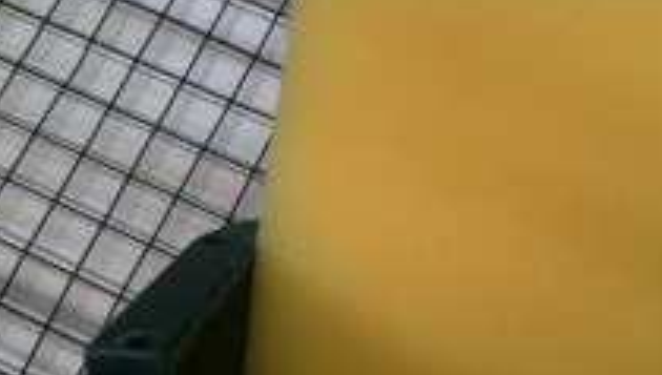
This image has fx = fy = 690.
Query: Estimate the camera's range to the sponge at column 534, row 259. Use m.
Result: 0.079m.
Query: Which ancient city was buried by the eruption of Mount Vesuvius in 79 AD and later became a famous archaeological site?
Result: The Roman city of Pompeii was buried by that eruption.
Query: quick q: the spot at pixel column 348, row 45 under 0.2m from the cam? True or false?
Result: True.
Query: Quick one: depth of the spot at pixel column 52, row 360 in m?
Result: 0.167m.
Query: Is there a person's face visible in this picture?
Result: No, there isn't one.
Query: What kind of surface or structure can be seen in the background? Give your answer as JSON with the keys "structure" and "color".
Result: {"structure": "wire grid or mesh", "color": "black"}
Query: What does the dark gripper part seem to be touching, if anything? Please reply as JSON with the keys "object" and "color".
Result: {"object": "foam-like block, possibly a sponge", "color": "yellow"}
